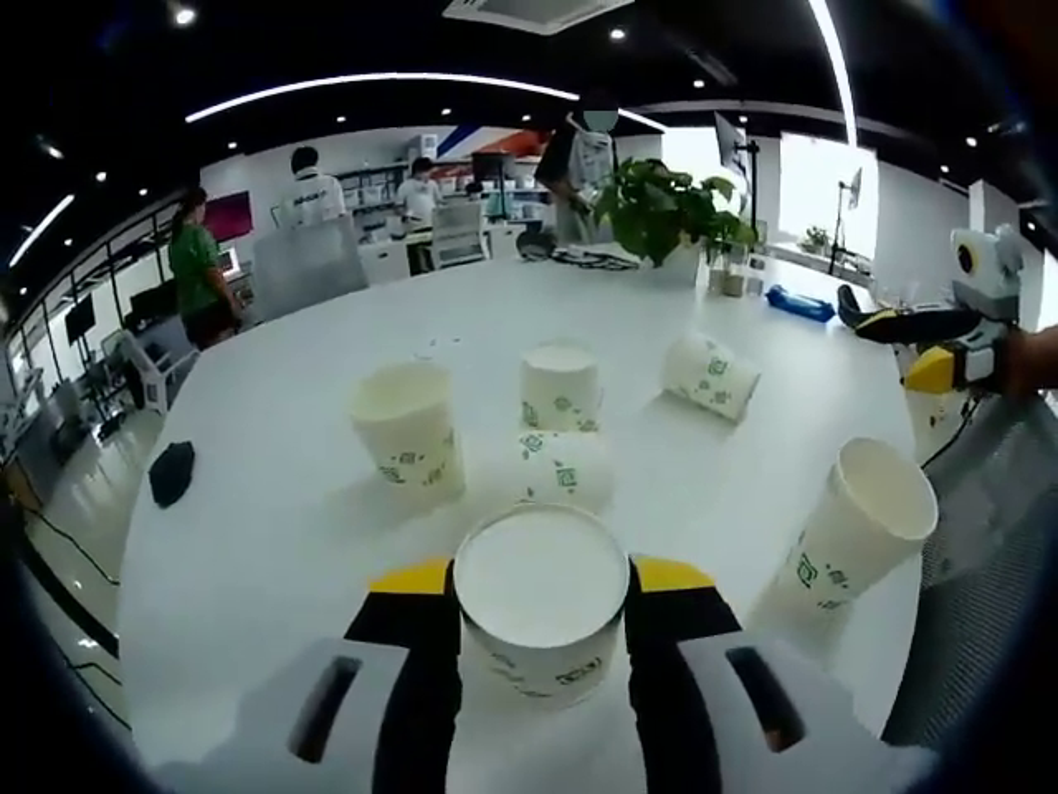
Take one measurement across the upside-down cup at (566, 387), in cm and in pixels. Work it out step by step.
Physical size ≈ 5.4 cm
Edges: (521, 385), (600, 389)
Size in pixels = √((600 - 521)² + (389 - 385)²) = 79 px
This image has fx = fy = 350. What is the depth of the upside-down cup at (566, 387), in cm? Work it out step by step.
Depth = focal length · physical size / size in pixels = 350 · 5.4 / 79 = 23.9 cm
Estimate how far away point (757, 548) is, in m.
0.18
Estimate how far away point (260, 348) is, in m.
0.56
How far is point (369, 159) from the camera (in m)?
3.88
